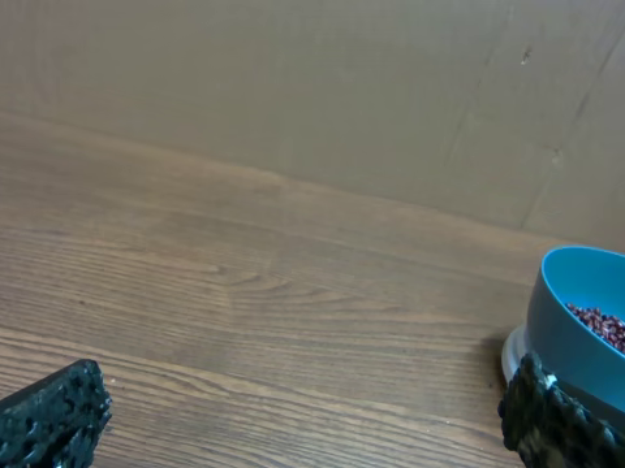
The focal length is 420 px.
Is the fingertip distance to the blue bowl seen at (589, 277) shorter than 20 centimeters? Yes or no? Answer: No
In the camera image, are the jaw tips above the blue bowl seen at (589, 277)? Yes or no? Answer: No
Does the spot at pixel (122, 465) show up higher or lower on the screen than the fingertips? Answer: Lower
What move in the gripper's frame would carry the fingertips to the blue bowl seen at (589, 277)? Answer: Right by 24.2 centimeters, down by 12.4 centimeters and forward by 24.5 centimeters
